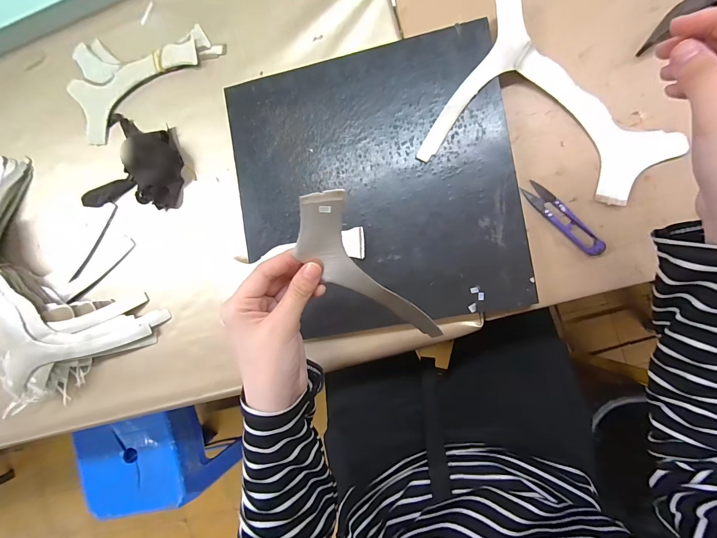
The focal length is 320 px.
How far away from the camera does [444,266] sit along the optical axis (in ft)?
1.121

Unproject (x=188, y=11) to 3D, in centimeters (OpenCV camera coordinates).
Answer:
(-20.9, -31.7, 39.9)

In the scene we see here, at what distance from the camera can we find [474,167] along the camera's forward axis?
0.337m

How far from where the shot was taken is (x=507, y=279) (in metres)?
0.330

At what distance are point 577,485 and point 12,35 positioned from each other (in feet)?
2.919

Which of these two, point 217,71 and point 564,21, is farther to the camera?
point 217,71

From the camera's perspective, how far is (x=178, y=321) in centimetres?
41.2

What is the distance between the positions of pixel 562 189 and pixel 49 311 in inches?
24.14

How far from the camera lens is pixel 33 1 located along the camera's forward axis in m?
0.519

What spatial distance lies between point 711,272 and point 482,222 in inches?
6.64

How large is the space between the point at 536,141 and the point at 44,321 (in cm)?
60.8

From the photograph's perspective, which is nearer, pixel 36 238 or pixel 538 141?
pixel 538 141

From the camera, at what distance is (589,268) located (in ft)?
1.116

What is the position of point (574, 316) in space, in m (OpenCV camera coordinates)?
(0.630, 0.138, 0.946)

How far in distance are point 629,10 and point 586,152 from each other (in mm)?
153

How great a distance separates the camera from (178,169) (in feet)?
1.305

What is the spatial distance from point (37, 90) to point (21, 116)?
0.131 feet

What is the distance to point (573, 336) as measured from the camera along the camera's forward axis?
3.120 feet

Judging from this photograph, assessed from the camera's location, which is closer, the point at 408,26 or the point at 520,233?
the point at 520,233

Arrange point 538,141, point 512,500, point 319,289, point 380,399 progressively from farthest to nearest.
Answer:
point 380,399
point 538,141
point 512,500
point 319,289

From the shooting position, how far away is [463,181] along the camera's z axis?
0.339 metres

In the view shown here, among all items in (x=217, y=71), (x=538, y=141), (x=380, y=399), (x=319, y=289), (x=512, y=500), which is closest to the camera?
(x=319, y=289)

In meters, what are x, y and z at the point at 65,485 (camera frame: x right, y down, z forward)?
(-1.117, 0.826, 1.236)
